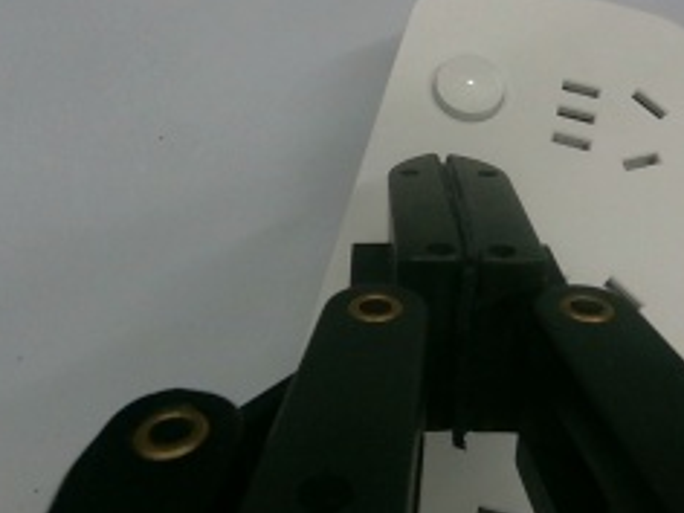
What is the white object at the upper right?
a power strip
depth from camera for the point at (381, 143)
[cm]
Approximately 12.7 cm.
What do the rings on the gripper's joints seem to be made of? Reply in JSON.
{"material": "brass-colored metal"}
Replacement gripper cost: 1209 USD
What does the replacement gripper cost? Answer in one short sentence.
The replacement gripper costs 1209 USD.
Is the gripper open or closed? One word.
Closed
